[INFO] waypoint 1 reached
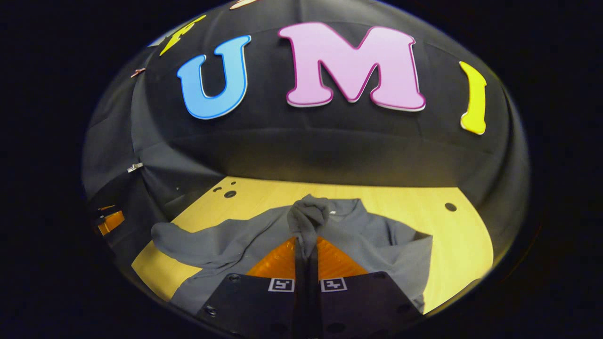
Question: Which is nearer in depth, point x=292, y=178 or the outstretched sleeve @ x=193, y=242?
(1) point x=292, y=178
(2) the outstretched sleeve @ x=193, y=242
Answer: (2) the outstretched sleeve @ x=193, y=242

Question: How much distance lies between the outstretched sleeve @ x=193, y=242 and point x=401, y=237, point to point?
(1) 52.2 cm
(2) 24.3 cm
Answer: (1) 52.2 cm

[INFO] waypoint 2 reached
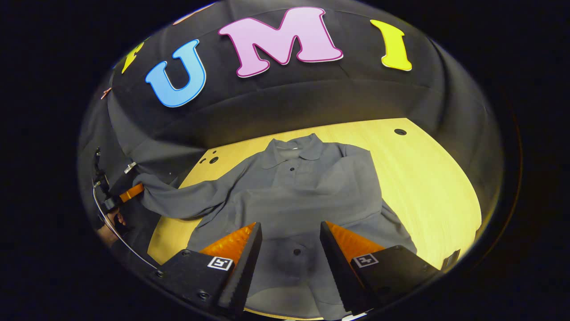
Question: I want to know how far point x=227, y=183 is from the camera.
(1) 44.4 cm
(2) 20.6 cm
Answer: (1) 44.4 cm

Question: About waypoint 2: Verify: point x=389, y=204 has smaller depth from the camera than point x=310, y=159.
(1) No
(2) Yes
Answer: (2) Yes

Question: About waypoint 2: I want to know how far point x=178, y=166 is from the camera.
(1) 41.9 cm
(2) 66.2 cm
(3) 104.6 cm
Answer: (2) 66.2 cm

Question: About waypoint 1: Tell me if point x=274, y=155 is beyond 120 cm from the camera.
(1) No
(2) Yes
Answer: (1) No

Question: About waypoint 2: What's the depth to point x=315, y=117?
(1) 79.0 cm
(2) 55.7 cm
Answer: (2) 55.7 cm

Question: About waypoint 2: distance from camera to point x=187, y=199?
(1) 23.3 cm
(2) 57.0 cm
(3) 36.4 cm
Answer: (3) 36.4 cm

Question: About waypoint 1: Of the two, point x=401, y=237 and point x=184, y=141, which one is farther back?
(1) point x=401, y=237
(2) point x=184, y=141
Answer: (2) point x=184, y=141

